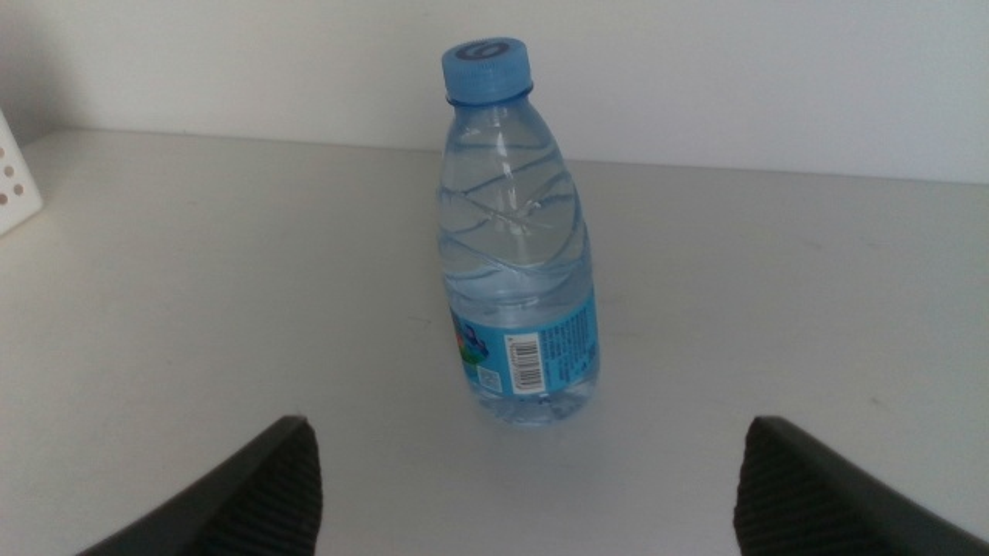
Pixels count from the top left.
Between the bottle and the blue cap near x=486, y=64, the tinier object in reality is the blue cap.
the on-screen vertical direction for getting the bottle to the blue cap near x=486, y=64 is up
